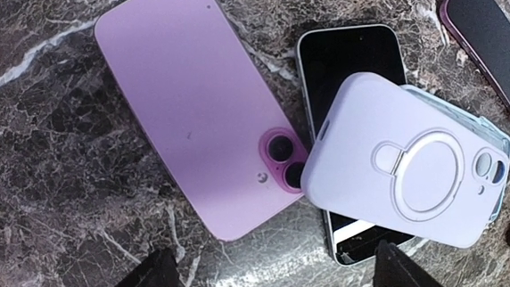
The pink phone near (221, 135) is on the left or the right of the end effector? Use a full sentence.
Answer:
With respect to the fingers, the pink phone near (221, 135) is located on the left.
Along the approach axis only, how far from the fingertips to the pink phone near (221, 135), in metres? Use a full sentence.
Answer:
The forward distance from the fingertips along the gripper's pointing direction to the pink phone near (221, 135) is 0.076m.
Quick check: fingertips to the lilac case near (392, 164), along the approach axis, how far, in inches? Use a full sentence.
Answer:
In the gripper's forward direction, the gap from the tips to the lilac case near (392, 164) measures 2.6in.
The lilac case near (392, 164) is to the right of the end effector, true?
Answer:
Yes.
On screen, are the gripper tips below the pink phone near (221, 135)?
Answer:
Yes.
